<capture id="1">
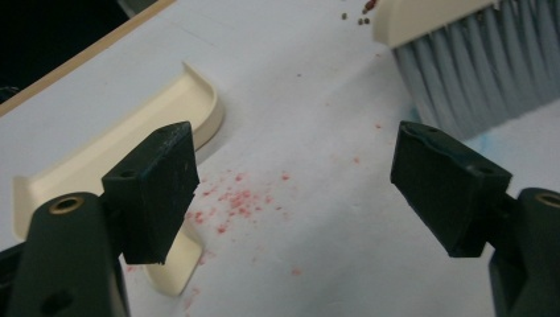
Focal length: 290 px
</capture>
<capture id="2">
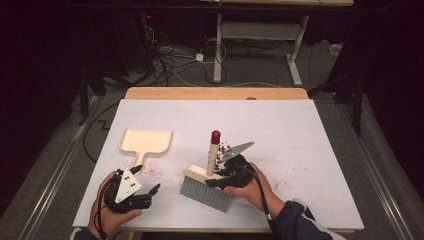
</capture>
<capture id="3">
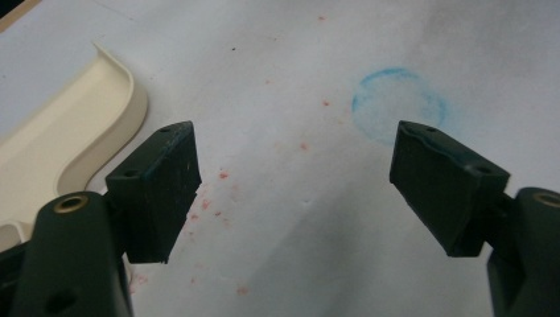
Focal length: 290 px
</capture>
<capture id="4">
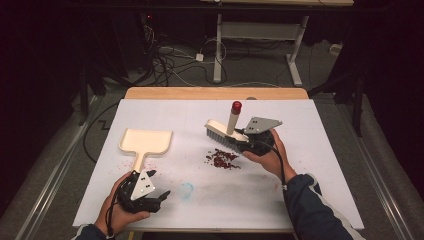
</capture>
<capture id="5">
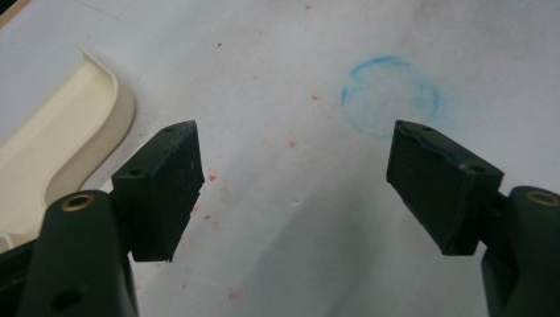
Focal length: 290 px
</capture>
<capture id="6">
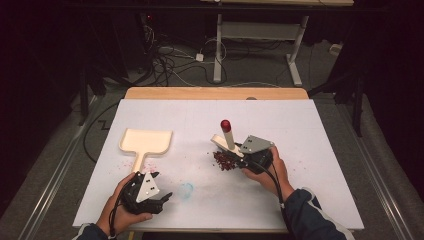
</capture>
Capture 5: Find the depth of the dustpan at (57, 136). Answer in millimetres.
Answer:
201 mm
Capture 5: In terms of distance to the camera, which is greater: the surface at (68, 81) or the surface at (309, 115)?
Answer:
the surface at (68, 81)
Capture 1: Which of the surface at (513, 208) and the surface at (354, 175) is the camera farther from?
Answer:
the surface at (354, 175)
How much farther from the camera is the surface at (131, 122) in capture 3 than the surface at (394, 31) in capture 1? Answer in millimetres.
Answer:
38 mm
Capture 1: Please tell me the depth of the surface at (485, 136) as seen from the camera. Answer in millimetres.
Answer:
164 mm
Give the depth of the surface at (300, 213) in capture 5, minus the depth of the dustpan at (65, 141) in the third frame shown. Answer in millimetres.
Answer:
-67 mm
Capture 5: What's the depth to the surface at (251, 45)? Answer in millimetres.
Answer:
185 mm
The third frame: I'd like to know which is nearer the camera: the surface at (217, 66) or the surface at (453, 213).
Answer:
the surface at (453, 213)
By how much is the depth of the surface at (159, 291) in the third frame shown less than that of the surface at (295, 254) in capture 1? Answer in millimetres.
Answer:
21 mm
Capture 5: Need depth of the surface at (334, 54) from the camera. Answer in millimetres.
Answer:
163 mm
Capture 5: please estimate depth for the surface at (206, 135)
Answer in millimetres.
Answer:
165 mm
